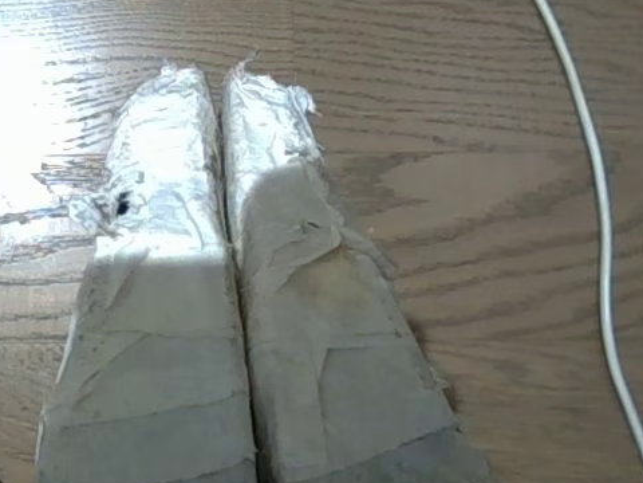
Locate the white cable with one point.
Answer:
(564,51)

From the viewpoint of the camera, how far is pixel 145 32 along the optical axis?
597 millimetres

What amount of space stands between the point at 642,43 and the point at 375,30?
0.611ft

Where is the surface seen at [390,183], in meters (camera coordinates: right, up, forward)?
(0.045, 0.042, 0.627)

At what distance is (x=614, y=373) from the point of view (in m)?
0.66

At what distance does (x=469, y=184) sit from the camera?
63.5 centimetres

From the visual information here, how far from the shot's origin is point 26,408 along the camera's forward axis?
23.10 inches

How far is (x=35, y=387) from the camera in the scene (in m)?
0.59

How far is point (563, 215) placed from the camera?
25.41 inches

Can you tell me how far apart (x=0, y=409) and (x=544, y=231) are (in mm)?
398

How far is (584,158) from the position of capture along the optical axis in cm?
64.7

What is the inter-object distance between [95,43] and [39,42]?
1.60 inches

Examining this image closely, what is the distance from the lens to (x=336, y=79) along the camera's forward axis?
620mm

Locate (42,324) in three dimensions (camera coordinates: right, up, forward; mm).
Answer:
(-195, -59, 589)

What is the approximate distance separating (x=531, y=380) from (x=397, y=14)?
27.0 centimetres
